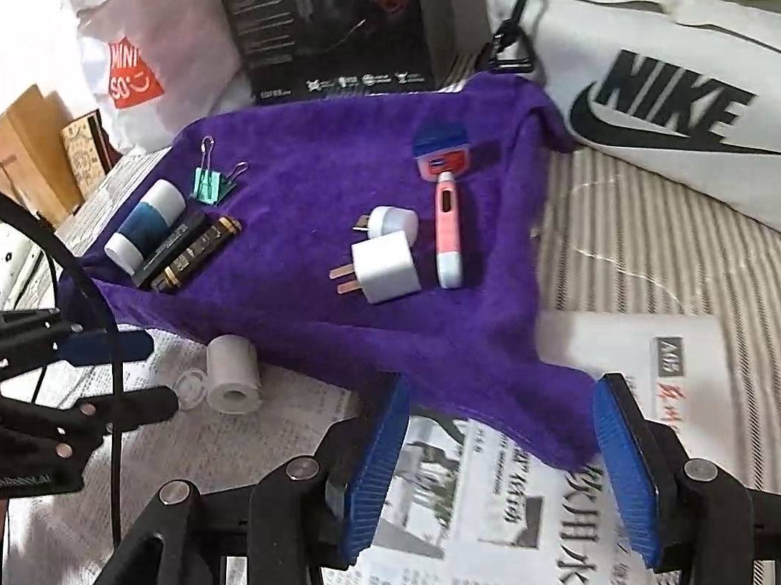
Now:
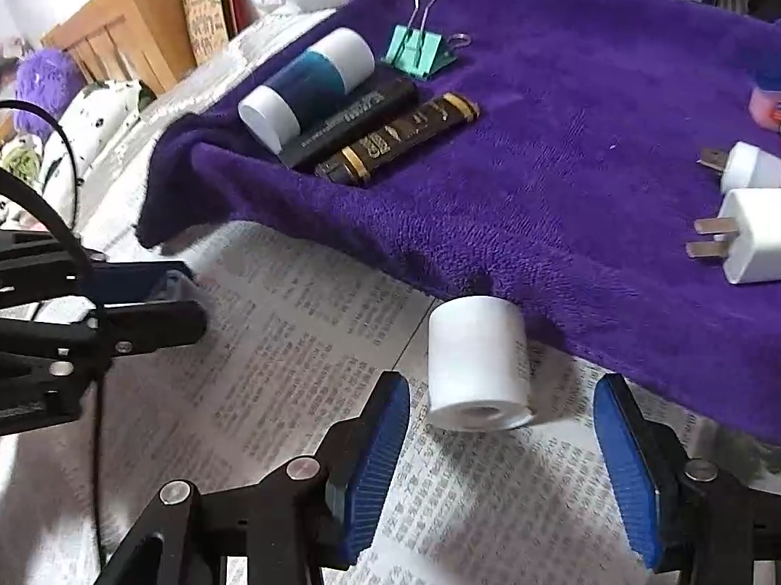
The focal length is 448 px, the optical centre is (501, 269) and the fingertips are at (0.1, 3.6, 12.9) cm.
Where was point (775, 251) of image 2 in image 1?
[377, 279]
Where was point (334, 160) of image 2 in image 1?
[160, 277]
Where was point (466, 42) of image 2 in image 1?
[245, 168]
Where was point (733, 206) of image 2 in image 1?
[354, 257]
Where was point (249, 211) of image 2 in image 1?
[123, 318]
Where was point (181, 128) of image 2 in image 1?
[71, 267]
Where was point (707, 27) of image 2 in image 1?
[401, 112]
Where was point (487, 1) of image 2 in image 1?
[256, 133]
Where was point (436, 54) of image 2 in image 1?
[220, 186]
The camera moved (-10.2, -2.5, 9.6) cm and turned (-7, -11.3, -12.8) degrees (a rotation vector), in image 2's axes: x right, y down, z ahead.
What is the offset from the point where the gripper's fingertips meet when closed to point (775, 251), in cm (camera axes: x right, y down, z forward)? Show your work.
Same point in image 1: (377, 279)
Lens distortion: too large to triangulate
Depth ≈ 12.4 cm
Right of the camera ≈ 8.7 cm
Down from the camera ≈ -0.6 cm
From the fingertips = (right, down, depth) - fingertips = (8.7, -0.6, 12.4) - (0.1, 3.6, 12.9) = (8.6, -4.2, -0.5) cm
If I closed now, would that point be between the fingertips? no
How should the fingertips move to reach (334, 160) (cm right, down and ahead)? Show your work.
Same point in image 1: (160, 277)
Lens distortion: too large to triangulate
Depth ≈ 18.6 cm
Right of the camera ≈ -7.5 cm
Down from the camera ≈ -4.8 cm
From the fingertips = (right, down, depth) - fingertips = (-7.5, -4.8, 18.6) - (0.1, 3.6, 12.9) = (-7.6, -8.4, 5.7) cm
If I closed now, would that point be between the fingertips? no
